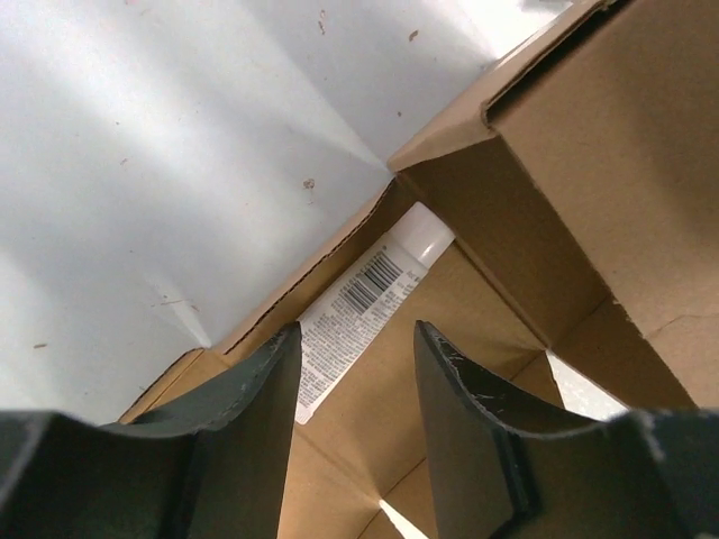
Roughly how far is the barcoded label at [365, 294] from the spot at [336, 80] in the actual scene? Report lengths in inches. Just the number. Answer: 3.2
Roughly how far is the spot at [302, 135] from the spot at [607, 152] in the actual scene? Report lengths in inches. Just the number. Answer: 4.5
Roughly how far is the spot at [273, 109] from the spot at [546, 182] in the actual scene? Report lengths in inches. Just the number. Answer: 4.6
